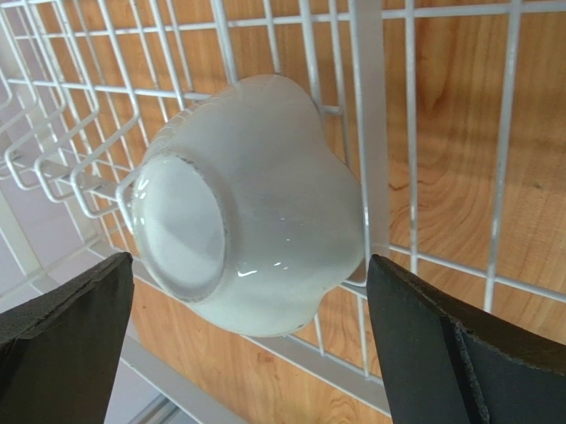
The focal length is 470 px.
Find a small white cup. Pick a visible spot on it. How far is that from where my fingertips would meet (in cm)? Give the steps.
Where the fingertips would meet: at (250, 267), depth ≈ 14.9 cm
Small white cup: at (247, 212), depth ≈ 14.0 cm
Ahead = object depth - fingertip depth = 14.0 - 14.9 = -0.9 cm
Right of the fingertips ≈ -0.1 cm
Down from the fingertips ≈ -1.8 cm
Straight-line distance = √(ahead² + right² + down²) = √((-0.9)² + (-0.1)² + (-1.8)²) = 2.0 cm
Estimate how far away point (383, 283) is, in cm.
13.2
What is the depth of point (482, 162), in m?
0.181
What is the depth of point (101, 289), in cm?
11.6
